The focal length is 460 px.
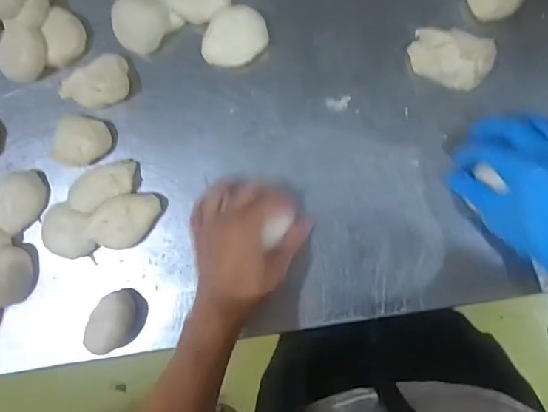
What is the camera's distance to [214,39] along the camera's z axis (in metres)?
0.463

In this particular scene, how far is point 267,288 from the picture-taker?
0.422 metres

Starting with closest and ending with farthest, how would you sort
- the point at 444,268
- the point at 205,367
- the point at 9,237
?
the point at 205,367, the point at 444,268, the point at 9,237

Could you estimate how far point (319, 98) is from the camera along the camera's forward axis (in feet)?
1.528

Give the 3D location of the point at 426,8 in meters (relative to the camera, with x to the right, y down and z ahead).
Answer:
(0.152, -0.197, 0.457)

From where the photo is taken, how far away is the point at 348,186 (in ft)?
1.518

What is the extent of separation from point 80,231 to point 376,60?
1.140ft

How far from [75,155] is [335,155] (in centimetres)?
27.7

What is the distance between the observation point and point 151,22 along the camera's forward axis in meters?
0.473

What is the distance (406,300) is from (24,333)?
1.364ft

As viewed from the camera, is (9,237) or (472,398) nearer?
(472,398)

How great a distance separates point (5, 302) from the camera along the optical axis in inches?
19.64

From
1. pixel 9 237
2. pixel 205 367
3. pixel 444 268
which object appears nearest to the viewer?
pixel 205 367

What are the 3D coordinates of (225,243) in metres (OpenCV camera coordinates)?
(-0.042, 0.033, 0.408)

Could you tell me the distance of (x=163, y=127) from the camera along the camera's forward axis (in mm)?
496

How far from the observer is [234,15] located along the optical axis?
0.452 m

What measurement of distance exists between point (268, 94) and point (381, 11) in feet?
0.457

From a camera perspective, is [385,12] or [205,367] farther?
[385,12]

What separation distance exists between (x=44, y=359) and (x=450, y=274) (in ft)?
1.491

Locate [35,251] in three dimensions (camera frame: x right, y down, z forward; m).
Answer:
(-0.266, 0.050, 0.513)

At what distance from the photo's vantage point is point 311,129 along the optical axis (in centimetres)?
46.9

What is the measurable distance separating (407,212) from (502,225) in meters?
0.084

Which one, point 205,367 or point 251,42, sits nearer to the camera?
point 205,367
